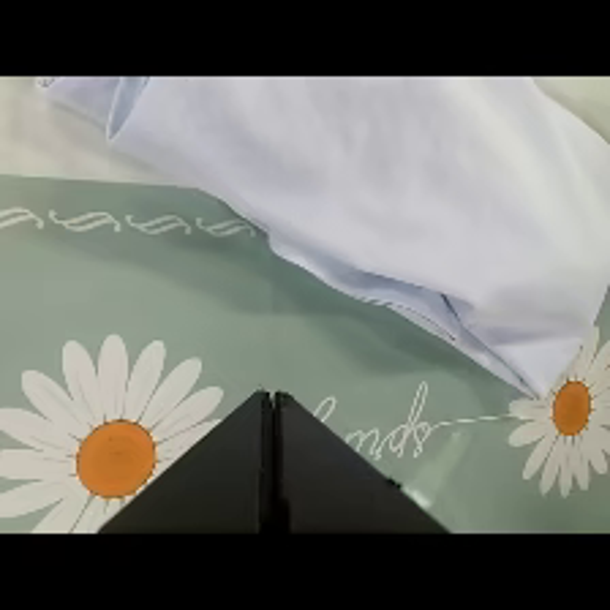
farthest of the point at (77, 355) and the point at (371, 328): the point at (371, 328)
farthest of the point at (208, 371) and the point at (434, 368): the point at (434, 368)
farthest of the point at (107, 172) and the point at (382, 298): the point at (382, 298)
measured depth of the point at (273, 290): 34.6 cm
